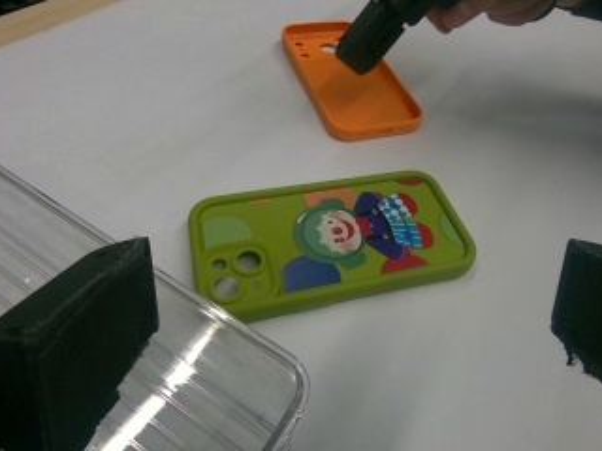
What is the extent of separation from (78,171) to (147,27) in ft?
0.620

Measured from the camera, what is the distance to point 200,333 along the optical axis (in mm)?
196

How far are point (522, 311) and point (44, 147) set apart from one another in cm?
30.8

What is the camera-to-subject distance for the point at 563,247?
24.5 cm

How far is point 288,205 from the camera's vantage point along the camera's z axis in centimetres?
23.6

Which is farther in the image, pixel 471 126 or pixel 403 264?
pixel 471 126

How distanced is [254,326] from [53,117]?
0.216m

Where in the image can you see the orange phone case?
(362, 93)

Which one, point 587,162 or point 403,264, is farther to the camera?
point 587,162

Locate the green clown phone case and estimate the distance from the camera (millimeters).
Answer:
[330, 241], 221 millimeters

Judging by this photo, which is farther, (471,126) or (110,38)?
(110,38)

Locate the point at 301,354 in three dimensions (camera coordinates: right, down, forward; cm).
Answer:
(0.1, 6.1, 19.3)

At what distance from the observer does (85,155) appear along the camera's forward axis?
269mm

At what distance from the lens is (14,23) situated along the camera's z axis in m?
0.409

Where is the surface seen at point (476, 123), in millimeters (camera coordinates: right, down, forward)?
(140, -82, 319)

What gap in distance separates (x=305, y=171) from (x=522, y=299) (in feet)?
0.492

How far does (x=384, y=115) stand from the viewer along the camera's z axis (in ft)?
1.030

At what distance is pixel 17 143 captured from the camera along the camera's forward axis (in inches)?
10.72

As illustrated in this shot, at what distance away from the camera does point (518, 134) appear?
0.313m

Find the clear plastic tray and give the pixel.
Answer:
(32, 282)
